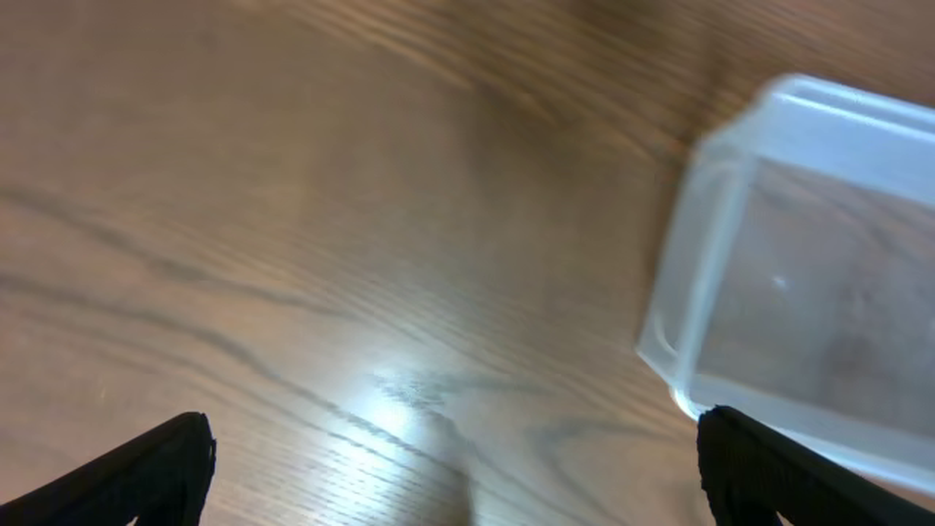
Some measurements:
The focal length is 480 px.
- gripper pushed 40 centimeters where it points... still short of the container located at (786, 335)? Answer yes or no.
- No
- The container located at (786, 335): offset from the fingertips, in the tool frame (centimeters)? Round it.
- Right: 23 centimeters, down: 12 centimeters, forward: 21 centimeters
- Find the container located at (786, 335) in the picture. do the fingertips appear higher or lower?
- Lower
